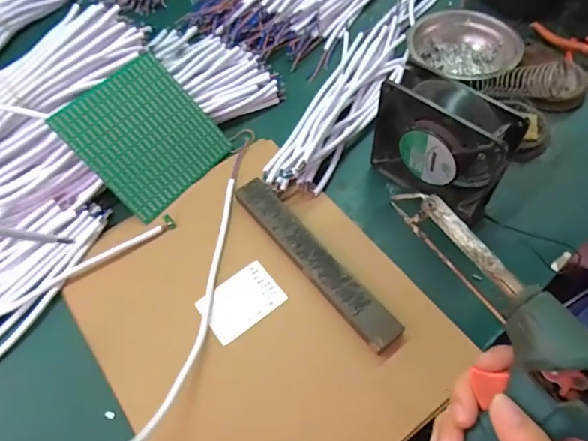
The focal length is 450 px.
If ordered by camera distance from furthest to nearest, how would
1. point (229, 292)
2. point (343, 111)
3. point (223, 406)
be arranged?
point (343, 111), point (229, 292), point (223, 406)

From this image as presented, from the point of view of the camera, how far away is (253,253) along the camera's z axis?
0.431m

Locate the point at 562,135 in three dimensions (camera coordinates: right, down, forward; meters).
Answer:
(0.300, -0.095, 0.502)

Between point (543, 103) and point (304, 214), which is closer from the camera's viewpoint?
point (304, 214)

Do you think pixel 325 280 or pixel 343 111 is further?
pixel 343 111

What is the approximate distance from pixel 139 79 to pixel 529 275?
434 millimetres

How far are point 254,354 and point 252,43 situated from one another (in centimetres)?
38.9

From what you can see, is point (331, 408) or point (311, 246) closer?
point (331, 408)

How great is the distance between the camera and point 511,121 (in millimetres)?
361

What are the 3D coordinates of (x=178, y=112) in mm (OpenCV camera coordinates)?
(-125, -117, 484)

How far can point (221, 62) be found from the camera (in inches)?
20.85

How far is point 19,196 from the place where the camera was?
44.2cm

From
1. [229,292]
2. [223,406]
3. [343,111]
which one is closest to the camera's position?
[223,406]

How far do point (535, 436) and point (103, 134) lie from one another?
0.431m

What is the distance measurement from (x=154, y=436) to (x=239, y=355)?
89 mm

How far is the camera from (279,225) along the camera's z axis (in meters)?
0.431

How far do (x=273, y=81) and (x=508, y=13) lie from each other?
0.348 metres

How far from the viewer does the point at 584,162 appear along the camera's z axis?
483 mm

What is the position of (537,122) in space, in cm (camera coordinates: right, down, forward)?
(26.5, -10.7, 48.9)

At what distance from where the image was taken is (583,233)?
428 millimetres

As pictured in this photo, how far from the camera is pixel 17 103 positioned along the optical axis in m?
0.435

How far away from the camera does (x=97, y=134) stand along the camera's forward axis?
17.46 inches

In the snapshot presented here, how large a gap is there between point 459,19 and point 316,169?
30.1cm
